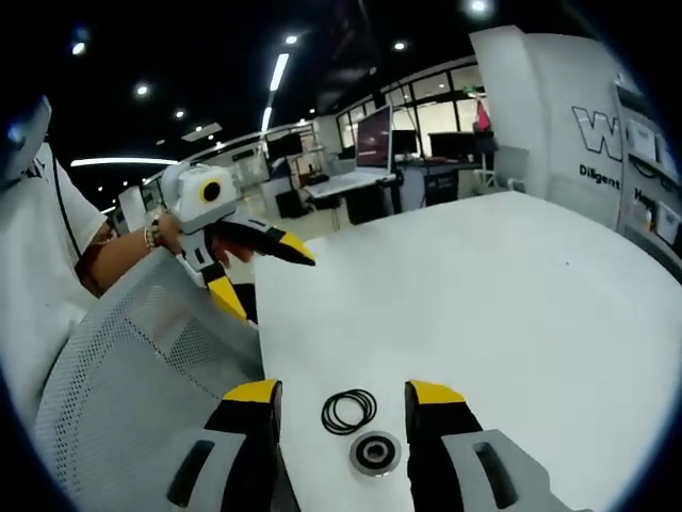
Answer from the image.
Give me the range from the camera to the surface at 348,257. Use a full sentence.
From the viewpoint of this photo, the surface at 348,257 is 47.0 centimeters away.
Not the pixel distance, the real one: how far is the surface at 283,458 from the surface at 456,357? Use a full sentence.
The segment joining the surface at 283,458 and the surface at 456,357 has a length of 20.9 centimeters.
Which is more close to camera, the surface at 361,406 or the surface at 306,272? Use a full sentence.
Comparing how far the surface at 361,406 and the surface at 306,272 are from the camera, the nearer is the surface at 361,406.
